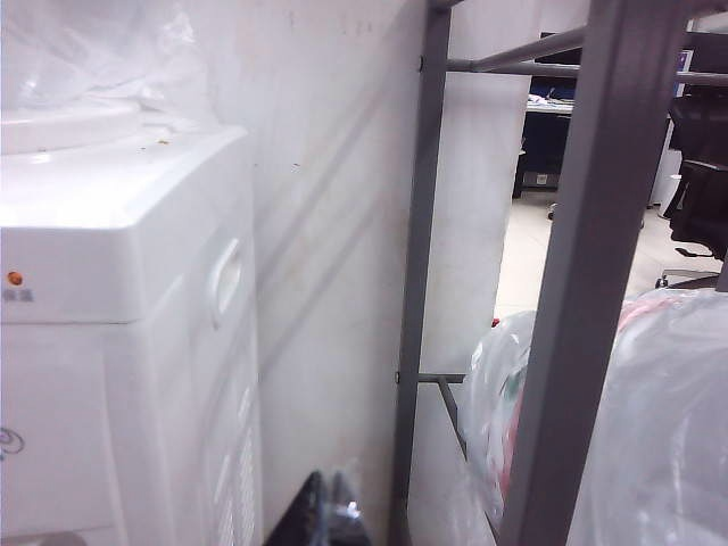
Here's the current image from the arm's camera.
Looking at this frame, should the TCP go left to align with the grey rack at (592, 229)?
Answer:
nope
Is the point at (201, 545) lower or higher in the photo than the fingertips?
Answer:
lower
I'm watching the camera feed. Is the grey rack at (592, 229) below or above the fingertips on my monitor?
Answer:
above
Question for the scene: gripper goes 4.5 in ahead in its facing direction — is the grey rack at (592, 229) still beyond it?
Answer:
nope
